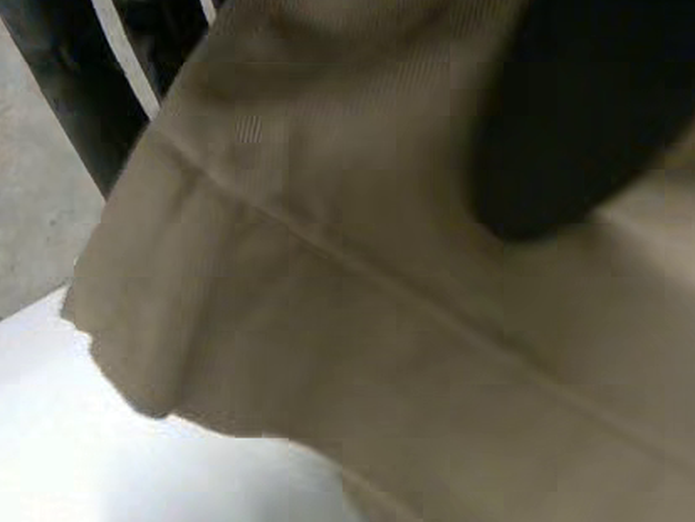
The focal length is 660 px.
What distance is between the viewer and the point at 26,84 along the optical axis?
51.3cm

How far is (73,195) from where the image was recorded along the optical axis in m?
0.543

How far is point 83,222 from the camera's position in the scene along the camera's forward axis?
551 mm

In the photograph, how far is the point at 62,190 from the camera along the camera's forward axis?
53.9 centimetres

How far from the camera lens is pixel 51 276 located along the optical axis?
0.545 metres

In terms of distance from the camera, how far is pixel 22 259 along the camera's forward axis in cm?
53.2
